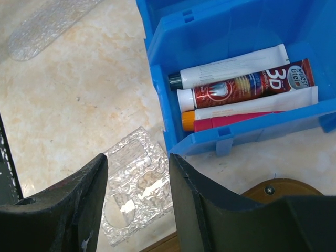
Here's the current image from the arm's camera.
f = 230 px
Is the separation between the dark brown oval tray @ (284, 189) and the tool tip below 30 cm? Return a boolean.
true
